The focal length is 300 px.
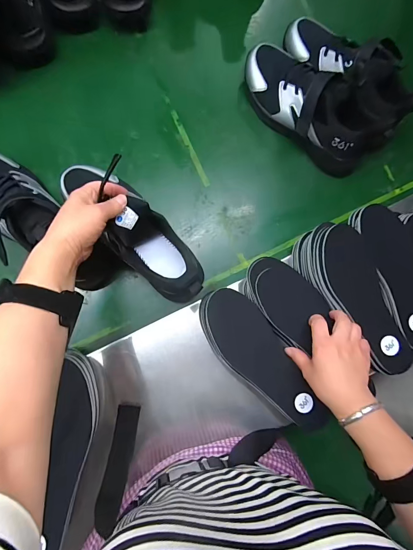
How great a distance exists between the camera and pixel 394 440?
0.317 meters

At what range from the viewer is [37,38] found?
452 millimetres

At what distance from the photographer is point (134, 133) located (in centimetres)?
50.2

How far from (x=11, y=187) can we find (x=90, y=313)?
0.694 ft

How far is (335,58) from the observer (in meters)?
0.480

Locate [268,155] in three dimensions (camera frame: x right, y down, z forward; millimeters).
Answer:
(110, -213, 527)

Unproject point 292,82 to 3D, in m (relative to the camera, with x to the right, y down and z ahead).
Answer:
(0.137, -0.308, 0.474)

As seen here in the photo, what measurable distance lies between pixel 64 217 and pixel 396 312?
455mm

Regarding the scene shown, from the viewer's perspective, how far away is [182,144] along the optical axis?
514 mm

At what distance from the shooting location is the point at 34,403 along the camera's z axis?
0.236 metres

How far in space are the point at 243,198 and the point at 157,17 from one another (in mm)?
358

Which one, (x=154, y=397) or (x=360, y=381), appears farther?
(x=154, y=397)

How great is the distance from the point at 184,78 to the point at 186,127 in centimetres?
8.8

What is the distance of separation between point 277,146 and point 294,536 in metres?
0.525

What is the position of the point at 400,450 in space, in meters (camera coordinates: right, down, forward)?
(0.204, 0.185, 0.311)

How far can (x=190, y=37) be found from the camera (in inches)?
20.81

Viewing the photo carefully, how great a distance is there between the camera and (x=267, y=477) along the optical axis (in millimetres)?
293

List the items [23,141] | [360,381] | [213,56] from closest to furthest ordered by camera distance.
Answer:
[360,381], [23,141], [213,56]

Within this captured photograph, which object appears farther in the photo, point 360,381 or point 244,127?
point 244,127

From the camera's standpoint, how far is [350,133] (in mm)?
460

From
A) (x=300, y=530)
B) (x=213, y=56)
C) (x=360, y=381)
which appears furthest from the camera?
(x=213, y=56)

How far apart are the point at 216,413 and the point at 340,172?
1.566ft

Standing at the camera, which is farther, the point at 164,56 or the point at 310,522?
the point at 164,56
